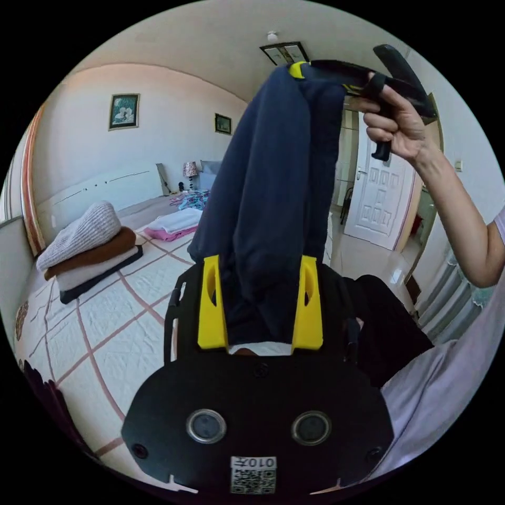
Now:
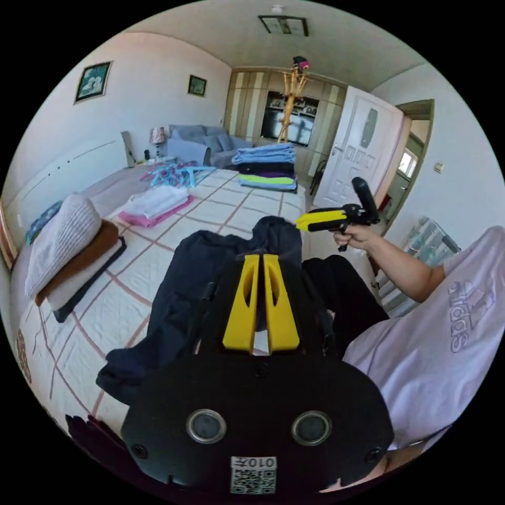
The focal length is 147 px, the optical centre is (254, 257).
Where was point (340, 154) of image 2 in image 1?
[364, 177]
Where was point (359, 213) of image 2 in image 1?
moved
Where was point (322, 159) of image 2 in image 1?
[349, 187]
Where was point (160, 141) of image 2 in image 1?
[192, 174]
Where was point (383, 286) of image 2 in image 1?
[424, 313]
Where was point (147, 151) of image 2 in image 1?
[181, 183]
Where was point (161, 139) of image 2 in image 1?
[194, 173]
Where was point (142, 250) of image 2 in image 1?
[155, 259]
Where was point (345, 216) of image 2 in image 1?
moved
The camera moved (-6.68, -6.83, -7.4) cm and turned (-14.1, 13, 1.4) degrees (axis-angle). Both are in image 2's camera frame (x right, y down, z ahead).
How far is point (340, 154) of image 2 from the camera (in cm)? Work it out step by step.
Same point in image 1: (364, 177)
Lens distortion: too large to triangulate
Estimated depth: about 183.1 cm
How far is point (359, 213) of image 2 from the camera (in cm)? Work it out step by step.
Same point in image 1: it moved, so can't triangulate
Estimated depth: about 28.8 cm
